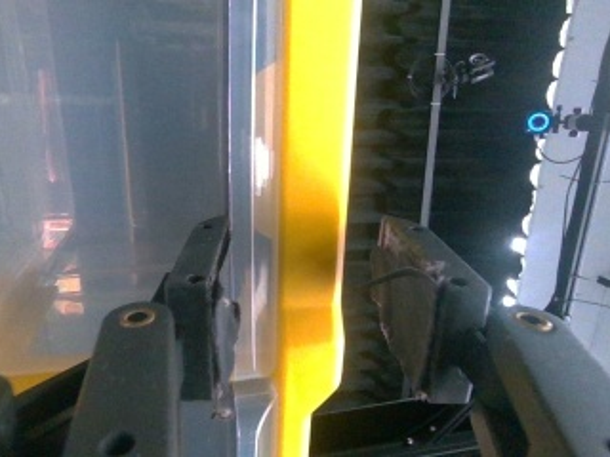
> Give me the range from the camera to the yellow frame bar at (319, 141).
Looks like 0.096 m.
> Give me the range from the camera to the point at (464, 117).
Looks like 2.215 m.
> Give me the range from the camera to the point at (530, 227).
Looks like 2.573 m.
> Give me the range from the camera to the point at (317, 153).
Looks like 0.096 m.
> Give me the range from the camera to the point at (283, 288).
Looks like 0.088 m.
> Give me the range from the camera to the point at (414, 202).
Looks like 2.274 m.
